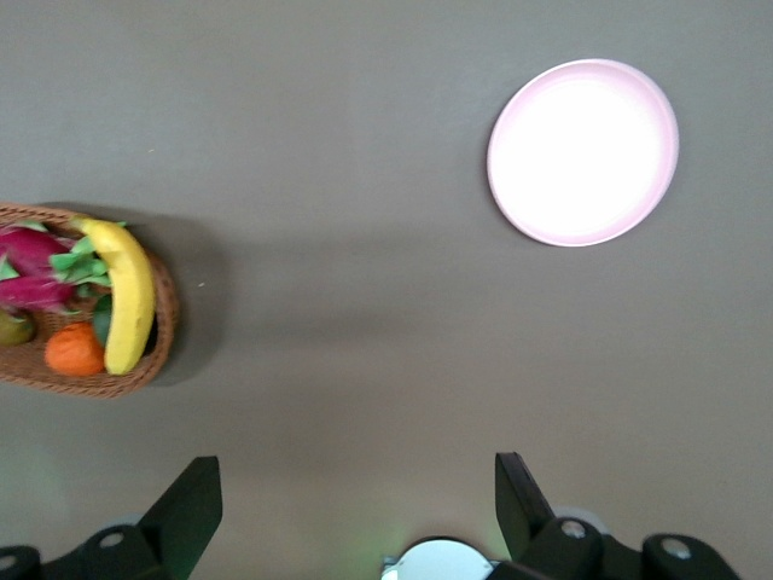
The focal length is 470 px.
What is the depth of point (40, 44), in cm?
56.7
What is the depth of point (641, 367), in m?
0.585
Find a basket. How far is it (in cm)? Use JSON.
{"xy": [22, 367], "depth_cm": 63.2}
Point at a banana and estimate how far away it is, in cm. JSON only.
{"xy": [129, 271], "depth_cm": 51.4}
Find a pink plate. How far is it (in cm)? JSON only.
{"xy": [583, 148], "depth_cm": 52.2}
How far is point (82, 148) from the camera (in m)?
0.595
